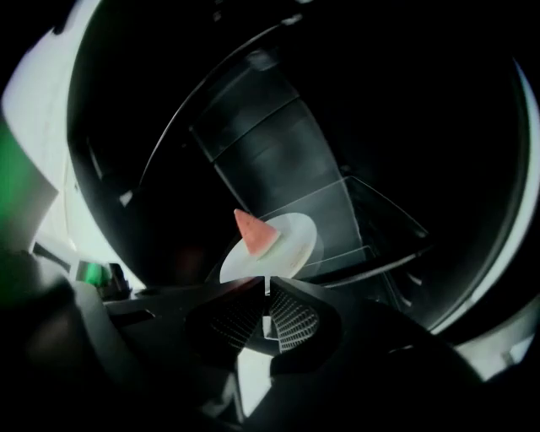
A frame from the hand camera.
Euclidean distance the spot at pixel (247, 199) to the spot at pixel (191, 127) (m): 0.29
the spot at pixel (225, 142) depth (from camera) (m): 0.32
the spot at pixel (280, 207) to the spot at pixel (236, 150) straight line (m): 0.20
the spot at pixel (304, 129) vs the spot at pixel (247, 199) nearer: spot at pixel (304, 129)
lens-to-spot at pixel (191, 127) distance (m): 0.31
sensor-to-spot at pixel (280, 207) distance (m): 0.37
estimated 3D distance, the spot at pixel (304, 129) to the spot at pixel (229, 167) (m): 0.22
depth of the spot at pixel (229, 167) (m): 0.35
